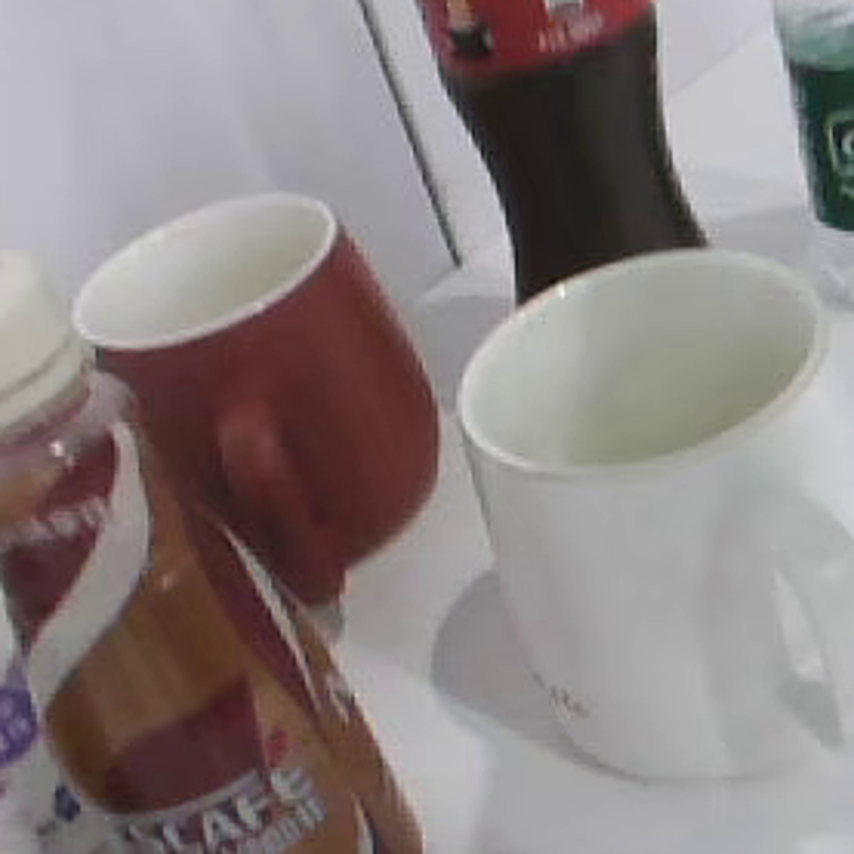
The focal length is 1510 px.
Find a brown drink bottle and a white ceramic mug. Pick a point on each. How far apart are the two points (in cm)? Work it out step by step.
Brown drink bottle: at (152, 707), depth ≈ 27.6 cm
White ceramic mug: at (658, 507), depth ≈ 29.3 cm
Gap in the image plane ≈ 10.0 cm
Depth gap = 29.3 − 27.6 = 1.7 cm
Total distance = √(gap in the image plane² + depth gap²) = √(10.0² + 1.7²) = 10.1 cm
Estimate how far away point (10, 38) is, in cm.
43.0
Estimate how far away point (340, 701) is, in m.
0.308
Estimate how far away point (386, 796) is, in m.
0.322
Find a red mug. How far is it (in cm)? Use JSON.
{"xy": [257, 368], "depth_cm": 39.8}
